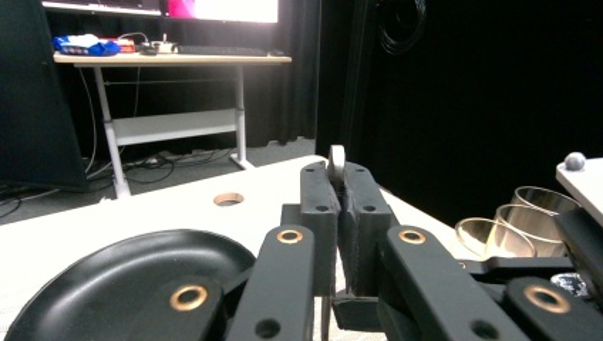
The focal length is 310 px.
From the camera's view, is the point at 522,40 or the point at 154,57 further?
the point at 154,57

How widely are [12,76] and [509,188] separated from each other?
6.393ft

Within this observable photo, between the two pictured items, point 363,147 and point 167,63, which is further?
point 363,147

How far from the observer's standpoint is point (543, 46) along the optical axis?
3.028 feet

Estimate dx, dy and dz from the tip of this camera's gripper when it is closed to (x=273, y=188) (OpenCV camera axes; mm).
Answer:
(-60, 22, 430)

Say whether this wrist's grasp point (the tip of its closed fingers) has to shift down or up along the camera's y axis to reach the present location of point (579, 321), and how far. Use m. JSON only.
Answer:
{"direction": "down", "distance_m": 0.017}

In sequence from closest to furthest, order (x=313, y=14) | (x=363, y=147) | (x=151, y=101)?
(x=363, y=147)
(x=151, y=101)
(x=313, y=14)

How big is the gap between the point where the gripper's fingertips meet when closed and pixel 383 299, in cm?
4.5

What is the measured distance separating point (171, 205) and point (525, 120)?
1.085m

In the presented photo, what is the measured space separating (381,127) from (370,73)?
0.266 metres

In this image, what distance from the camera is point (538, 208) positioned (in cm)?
30.7

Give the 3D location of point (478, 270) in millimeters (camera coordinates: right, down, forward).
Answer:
(87, 49, 152)

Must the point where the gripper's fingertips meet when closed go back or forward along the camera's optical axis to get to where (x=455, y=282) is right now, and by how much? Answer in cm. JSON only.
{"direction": "back", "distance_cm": 5.6}

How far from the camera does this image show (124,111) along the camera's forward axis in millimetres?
1753

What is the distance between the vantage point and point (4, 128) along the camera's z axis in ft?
4.407

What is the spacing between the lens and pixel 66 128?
131.0 centimetres

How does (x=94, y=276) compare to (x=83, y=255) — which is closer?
(x=94, y=276)

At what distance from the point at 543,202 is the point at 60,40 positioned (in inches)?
58.62

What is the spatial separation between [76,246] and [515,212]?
0.508 m

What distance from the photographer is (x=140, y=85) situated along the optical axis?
5.718 ft

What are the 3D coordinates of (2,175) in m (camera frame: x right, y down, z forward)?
(-1.424, 0.018, 1.455)

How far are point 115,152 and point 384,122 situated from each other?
1.390m

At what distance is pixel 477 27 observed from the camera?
107.4 centimetres

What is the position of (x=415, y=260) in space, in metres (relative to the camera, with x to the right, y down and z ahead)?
(0.023, 0.018, 0.063)

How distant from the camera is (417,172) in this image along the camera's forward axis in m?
1.397

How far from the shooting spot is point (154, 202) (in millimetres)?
481

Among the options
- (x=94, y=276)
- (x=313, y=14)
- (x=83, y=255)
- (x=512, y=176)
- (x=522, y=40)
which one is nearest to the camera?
(x=94, y=276)
